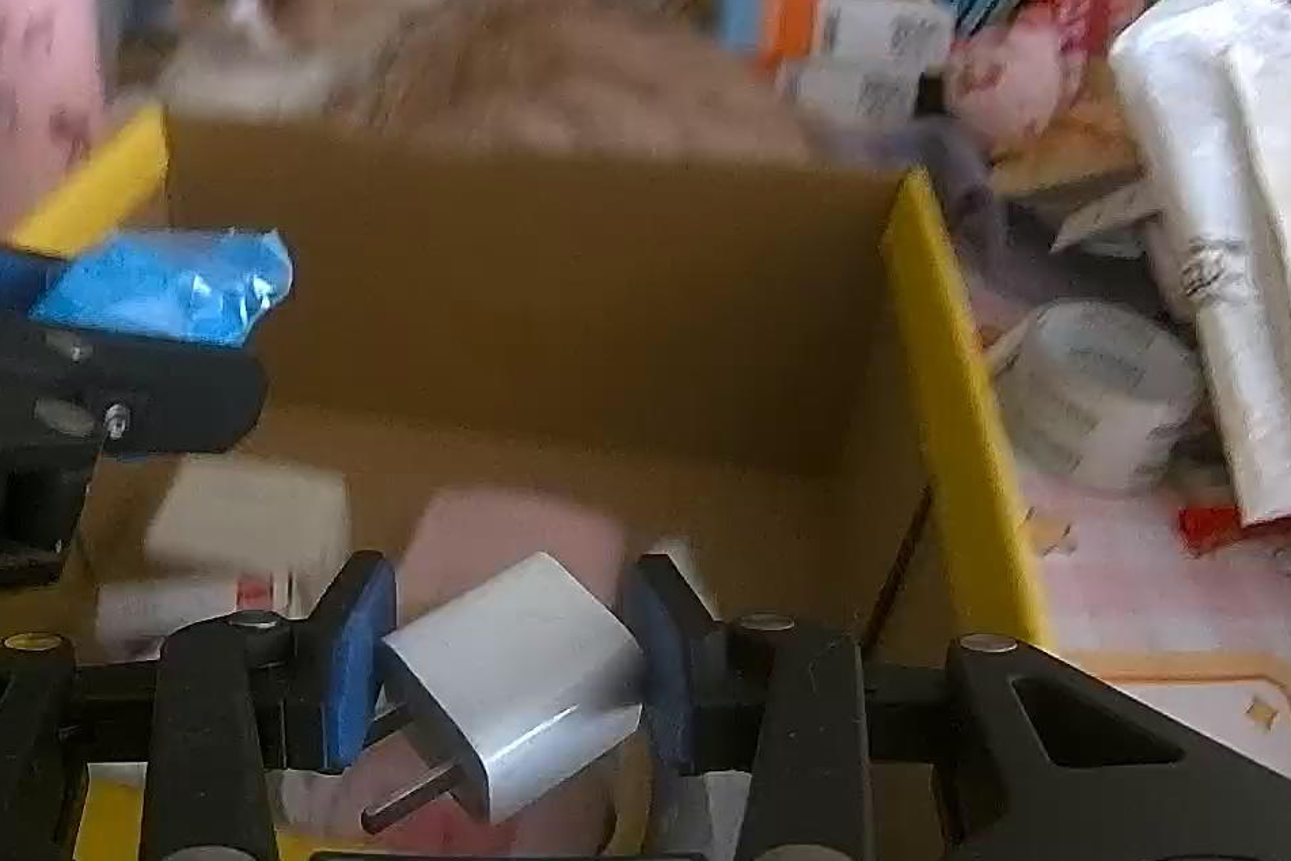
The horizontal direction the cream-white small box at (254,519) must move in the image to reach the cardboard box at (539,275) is right.
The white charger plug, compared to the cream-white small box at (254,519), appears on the right side in the image.
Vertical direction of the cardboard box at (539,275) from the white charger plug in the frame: up
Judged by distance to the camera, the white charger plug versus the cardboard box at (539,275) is closer.
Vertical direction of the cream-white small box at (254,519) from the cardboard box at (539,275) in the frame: down
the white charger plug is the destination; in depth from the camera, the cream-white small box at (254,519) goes closer
